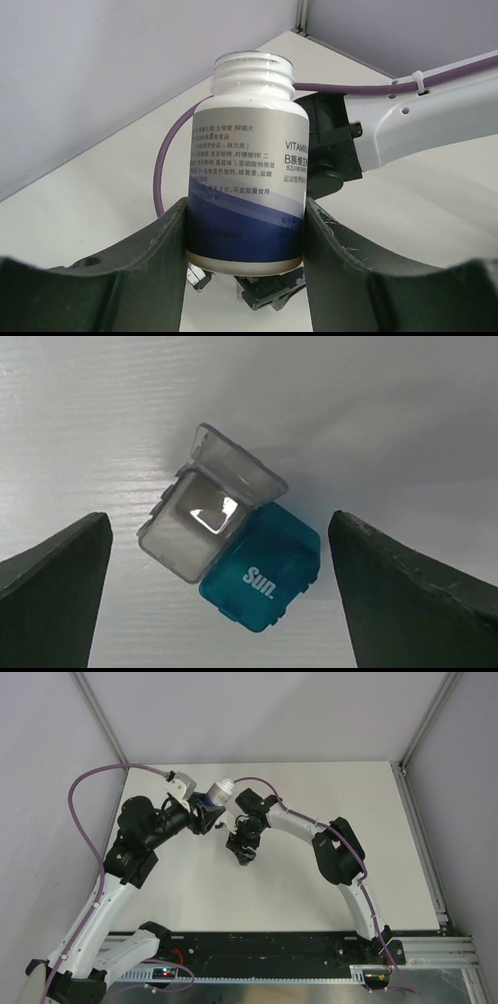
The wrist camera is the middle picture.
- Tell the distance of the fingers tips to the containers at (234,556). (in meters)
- 0.014 m
